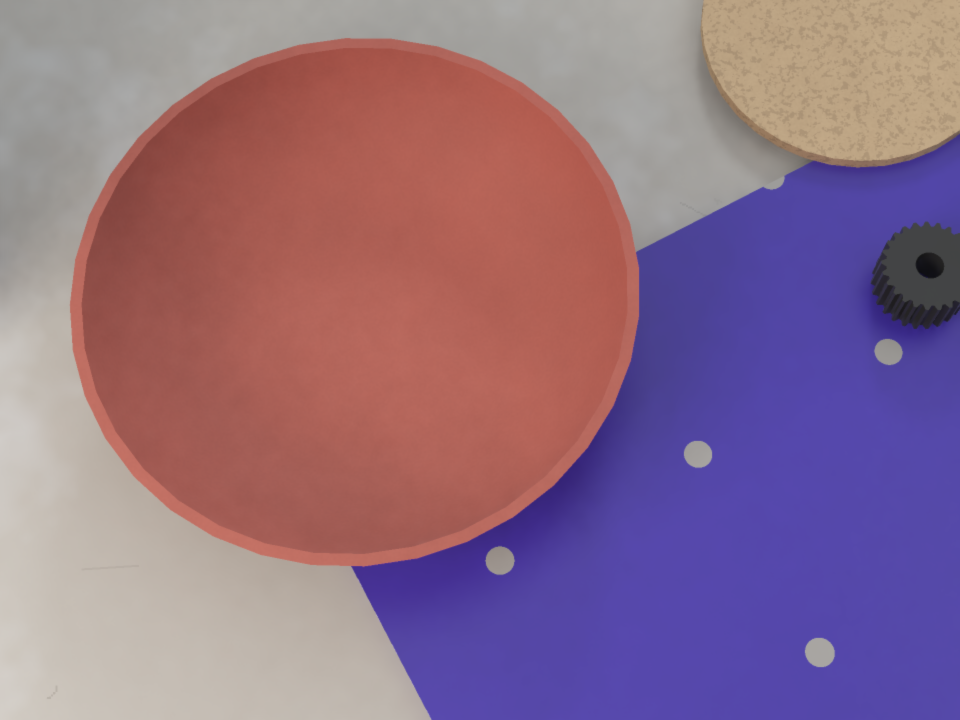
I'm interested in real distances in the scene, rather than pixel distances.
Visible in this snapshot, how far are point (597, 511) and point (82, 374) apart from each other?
0.448 feet

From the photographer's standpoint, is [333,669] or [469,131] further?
[469,131]

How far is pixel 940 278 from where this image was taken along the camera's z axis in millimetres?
435

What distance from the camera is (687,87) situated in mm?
475

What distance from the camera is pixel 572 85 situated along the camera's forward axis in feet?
1.562

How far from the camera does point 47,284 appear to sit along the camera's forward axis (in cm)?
45.9

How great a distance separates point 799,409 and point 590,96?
0.111 meters

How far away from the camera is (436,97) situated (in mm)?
447

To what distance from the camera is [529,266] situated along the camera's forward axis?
17.52 inches

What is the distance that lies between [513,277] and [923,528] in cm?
12.7

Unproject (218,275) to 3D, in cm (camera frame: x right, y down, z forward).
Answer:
(-7.2, -2.3, 44.9)

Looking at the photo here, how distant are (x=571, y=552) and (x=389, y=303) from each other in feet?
0.276

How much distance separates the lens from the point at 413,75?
0.445 metres

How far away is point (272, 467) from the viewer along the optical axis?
428mm

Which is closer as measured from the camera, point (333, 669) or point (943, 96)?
point (333, 669)

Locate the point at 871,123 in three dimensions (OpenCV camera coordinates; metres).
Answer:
(0.110, -0.067, 0.462)
